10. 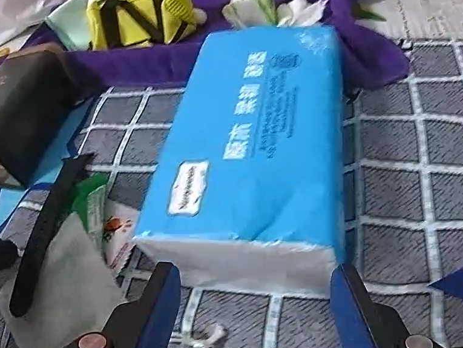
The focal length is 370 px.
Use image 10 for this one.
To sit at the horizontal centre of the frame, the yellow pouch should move right.
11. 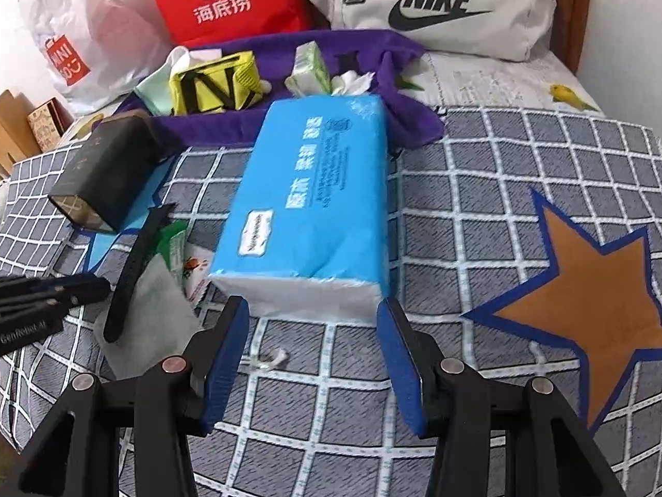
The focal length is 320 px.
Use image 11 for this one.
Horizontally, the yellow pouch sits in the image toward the left.
